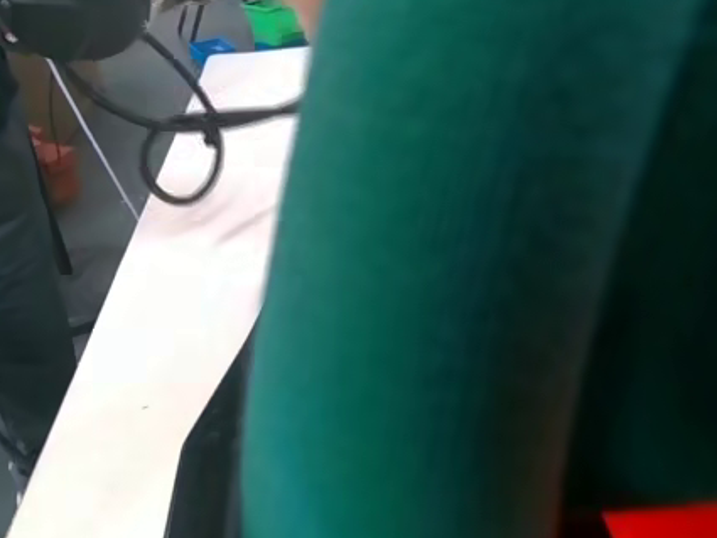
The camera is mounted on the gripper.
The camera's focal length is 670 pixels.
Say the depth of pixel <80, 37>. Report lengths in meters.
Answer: About 0.265 m
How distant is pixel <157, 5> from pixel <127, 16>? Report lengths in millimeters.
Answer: About 16 mm
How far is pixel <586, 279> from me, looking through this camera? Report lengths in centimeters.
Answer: About 5.2 cm
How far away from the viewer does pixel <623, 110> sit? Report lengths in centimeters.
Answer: About 4.9 cm
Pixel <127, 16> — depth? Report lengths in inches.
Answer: About 10.3 in
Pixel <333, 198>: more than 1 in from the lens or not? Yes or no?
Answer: Yes
